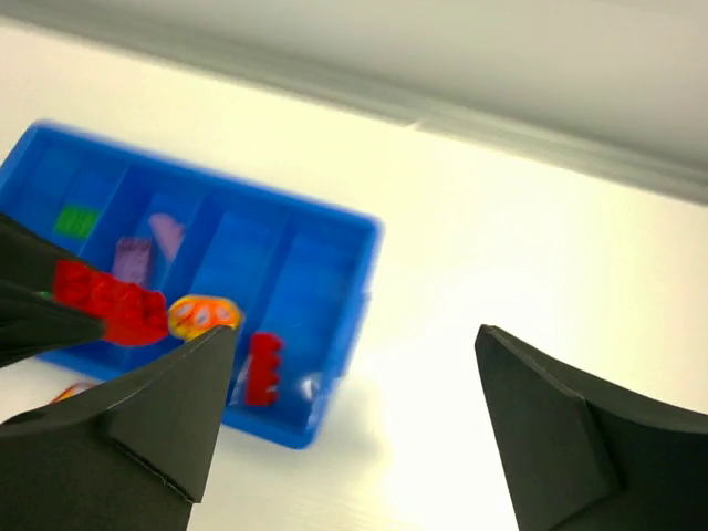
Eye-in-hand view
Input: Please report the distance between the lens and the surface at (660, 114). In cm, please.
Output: Looks like 47.7 centimeters.
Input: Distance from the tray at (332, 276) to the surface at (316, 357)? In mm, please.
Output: Looks like 85 millimeters.
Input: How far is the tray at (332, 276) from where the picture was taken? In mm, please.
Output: 451 millimeters from the camera.
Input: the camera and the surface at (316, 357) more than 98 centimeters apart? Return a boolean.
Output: false
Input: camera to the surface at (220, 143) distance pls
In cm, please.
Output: Looks like 50.2 centimeters.
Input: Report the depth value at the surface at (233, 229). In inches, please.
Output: About 18.2 inches.
